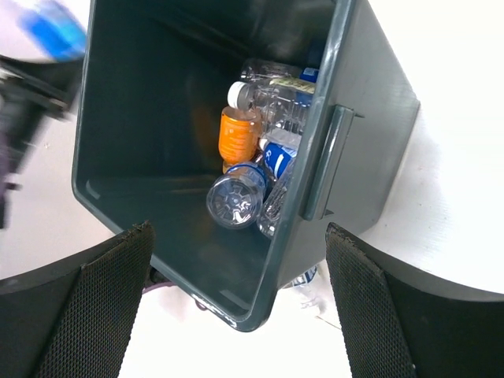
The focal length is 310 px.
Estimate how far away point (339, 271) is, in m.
0.123
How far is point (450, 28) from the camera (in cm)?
41.9
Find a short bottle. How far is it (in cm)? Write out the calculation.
Location: (235, 197)
Endpoints: (215, 183), (261, 206)
Size in the image = sqrt((261 - 215)**2 + (206 - 183)**2) = 51 px
Actual size ~ 6.3 cm
Distance from the camera = focal length * actual size / size in the image = 310 * 6.3 / 51 = 38.3 cm
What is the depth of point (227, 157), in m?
0.494
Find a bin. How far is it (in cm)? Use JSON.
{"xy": [165, 59], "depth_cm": 41.5}
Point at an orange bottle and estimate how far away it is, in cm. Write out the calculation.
Location: (240, 126)
Endpoints: (219, 137), (257, 140)
Size in the image = sqrt((257 - 219)**2 + (140 - 137)**2) = 38 px
Actual size ~ 6.2 cm
Distance from the camera = focal length * actual size / size in the image = 310 * 6.2 / 38 = 50.6 cm
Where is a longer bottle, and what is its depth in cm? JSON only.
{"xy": [282, 98], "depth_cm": 44.0}
